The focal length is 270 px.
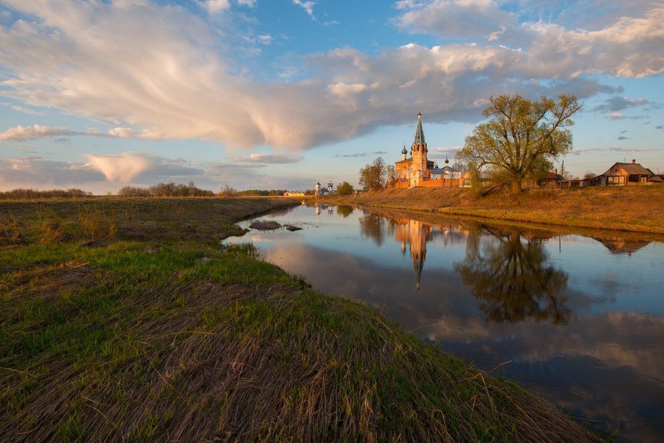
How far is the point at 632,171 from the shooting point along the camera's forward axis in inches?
2271

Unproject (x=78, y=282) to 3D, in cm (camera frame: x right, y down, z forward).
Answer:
(-615, 148, 652)

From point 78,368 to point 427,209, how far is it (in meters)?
46.8

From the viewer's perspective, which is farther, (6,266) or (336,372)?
(6,266)

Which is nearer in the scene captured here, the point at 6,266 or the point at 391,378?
the point at 391,378

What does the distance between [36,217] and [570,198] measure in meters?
50.7

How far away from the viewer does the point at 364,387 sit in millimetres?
3676

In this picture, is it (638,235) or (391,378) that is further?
(638,235)

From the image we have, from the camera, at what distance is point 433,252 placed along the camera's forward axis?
53.9 feet

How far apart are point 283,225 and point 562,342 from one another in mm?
25735

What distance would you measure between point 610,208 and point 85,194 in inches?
2189

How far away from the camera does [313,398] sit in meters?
3.38

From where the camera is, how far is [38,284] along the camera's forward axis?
633 cm

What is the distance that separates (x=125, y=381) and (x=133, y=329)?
5.00 feet

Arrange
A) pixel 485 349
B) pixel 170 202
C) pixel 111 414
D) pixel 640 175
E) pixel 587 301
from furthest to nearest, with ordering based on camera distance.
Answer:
1. pixel 640 175
2. pixel 170 202
3. pixel 587 301
4. pixel 485 349
5. pixel 111 414

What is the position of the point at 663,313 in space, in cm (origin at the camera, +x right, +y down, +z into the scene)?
(991, 274, 804)

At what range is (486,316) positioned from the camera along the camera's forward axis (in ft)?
25.9

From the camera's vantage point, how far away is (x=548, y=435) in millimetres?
3424

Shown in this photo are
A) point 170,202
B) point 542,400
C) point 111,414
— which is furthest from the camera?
point 170,202

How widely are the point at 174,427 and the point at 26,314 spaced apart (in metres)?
4.41

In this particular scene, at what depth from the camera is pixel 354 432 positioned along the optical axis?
10.1 feet

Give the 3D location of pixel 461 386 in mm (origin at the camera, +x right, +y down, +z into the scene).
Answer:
(1951, 2484, 4035)

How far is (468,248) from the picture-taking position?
1698cm
